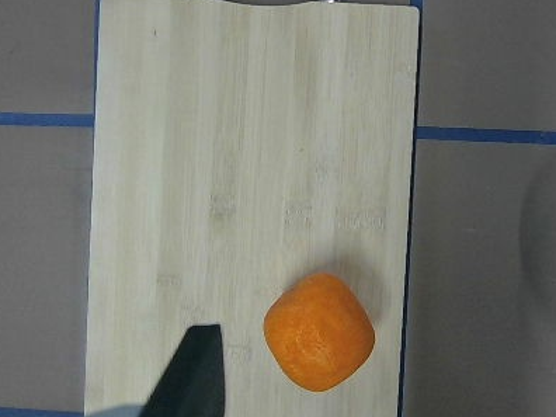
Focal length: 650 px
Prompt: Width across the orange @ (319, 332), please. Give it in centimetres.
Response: Just about 6.7 cm.

